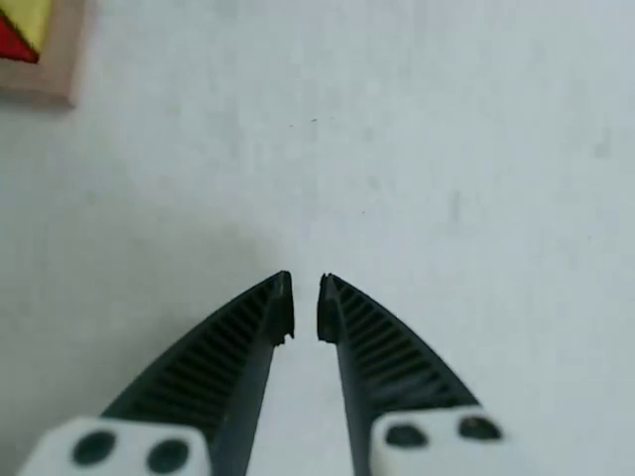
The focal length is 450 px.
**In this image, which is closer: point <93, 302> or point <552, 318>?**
point <93, 302>

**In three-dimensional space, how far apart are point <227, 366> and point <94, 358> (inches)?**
2.7 inches

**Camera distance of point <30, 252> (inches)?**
5.6 inches

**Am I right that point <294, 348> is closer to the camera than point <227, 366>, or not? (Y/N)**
N

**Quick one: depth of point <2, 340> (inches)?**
5.3 inches

